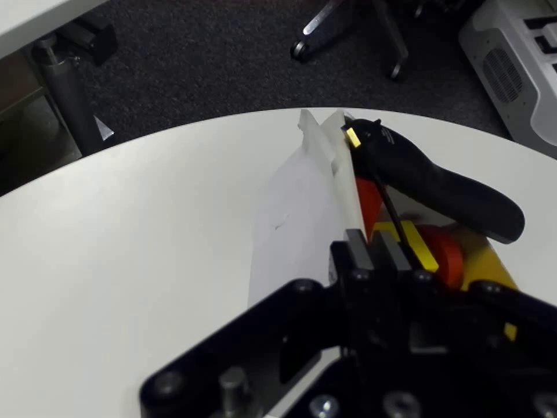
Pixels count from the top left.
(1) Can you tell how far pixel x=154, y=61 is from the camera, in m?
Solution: 1.324 m
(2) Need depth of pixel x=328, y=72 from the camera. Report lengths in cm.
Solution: 143.2 cm
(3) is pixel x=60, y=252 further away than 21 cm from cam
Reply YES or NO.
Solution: YES
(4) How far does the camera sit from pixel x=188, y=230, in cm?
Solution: 38.1 cm
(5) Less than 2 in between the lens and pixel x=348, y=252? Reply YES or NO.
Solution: NO
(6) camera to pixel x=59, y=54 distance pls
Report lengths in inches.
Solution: 18.7 in
